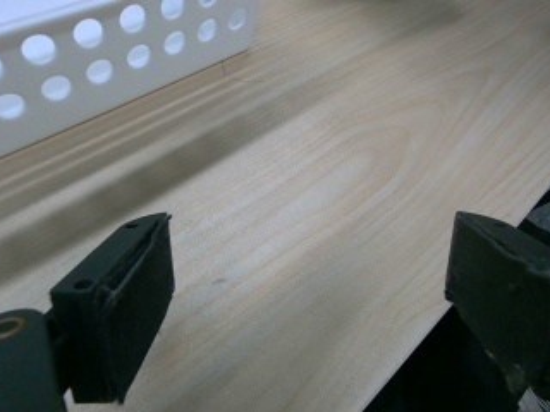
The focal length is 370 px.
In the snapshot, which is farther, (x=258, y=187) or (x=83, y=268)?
(x=258, y=187)

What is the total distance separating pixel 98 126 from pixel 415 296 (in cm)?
13.3

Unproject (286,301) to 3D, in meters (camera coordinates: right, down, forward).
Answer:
(0.004, 0.032, 0.123)

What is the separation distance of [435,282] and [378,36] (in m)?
0.138

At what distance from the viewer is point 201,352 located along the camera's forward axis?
0.365ft

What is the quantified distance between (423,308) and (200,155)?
0.327 ft

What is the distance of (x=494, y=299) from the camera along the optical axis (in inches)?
2.93

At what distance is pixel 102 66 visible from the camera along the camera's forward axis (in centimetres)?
12.6

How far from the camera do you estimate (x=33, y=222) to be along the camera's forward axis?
0.399ft

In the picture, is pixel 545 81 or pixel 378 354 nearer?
pixel 378 354

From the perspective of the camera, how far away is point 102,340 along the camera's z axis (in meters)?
0.064

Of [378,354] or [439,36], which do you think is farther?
[439,36]

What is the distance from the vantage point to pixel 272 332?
118mm

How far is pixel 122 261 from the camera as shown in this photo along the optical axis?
0.241 ft

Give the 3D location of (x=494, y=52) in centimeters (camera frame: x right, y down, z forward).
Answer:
(12.8, -9.0, 21.4)

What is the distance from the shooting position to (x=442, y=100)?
0.608 ft

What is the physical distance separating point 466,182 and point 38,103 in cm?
16.7
